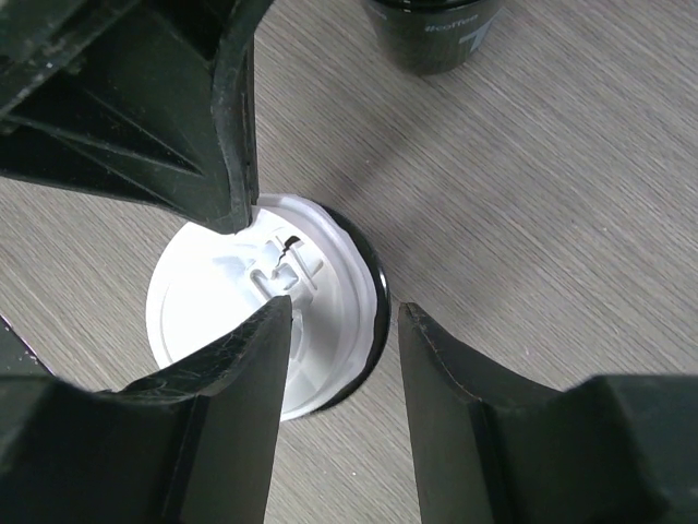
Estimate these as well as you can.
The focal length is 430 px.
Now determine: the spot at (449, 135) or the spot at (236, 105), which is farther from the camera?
the spot at (449, 135)

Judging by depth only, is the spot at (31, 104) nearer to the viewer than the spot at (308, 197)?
yes

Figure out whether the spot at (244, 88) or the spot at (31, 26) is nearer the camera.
the spot at (31, 26)

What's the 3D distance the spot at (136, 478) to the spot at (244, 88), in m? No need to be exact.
0.08m

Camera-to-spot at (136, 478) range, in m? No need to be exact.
0.05m

